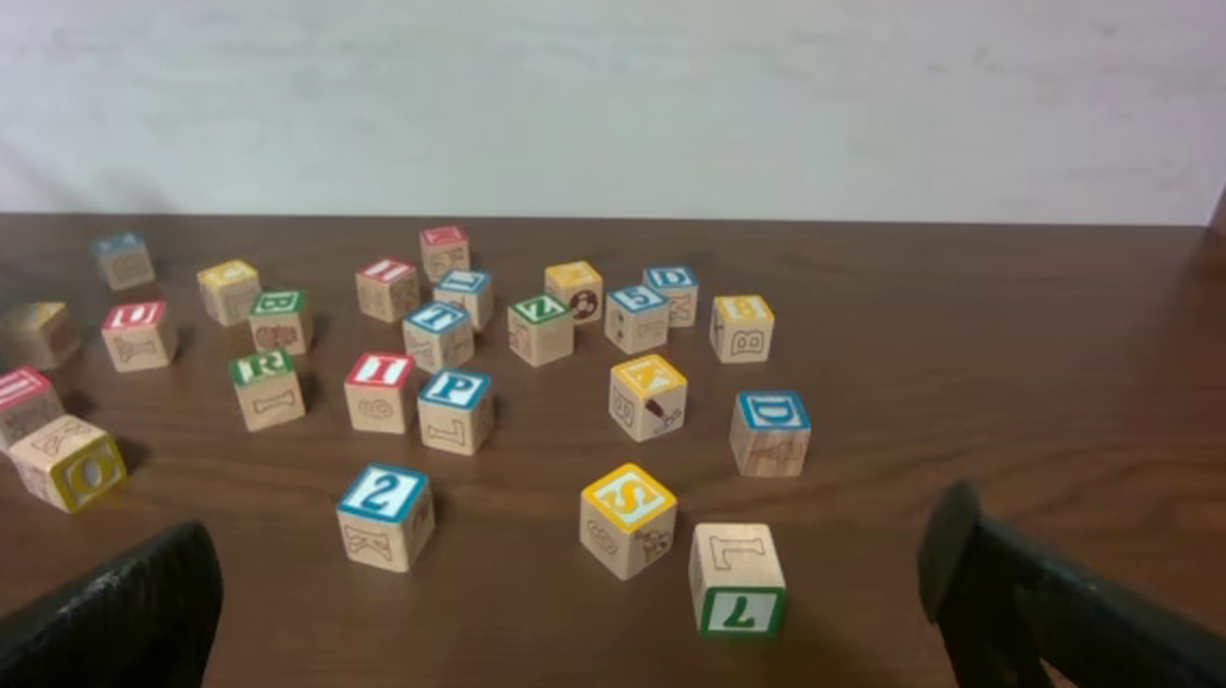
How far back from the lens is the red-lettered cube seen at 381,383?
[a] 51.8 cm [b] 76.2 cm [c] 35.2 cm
[c] 35.2 cm
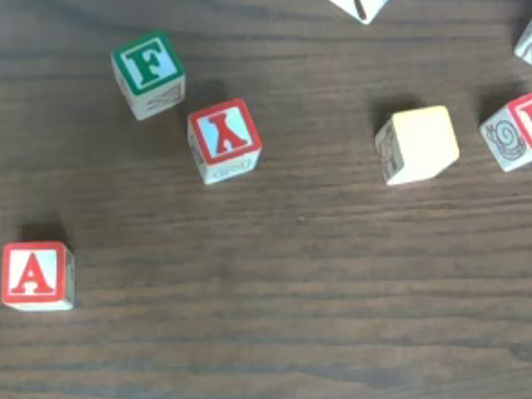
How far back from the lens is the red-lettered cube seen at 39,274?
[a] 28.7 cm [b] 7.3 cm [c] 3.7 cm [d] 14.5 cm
[a] 28.7 cm
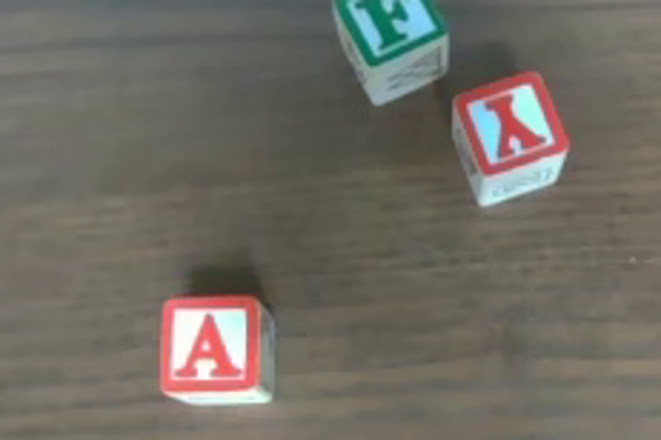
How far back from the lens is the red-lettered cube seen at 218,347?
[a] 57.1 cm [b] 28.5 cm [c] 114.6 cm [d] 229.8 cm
[b] 28.5 cm
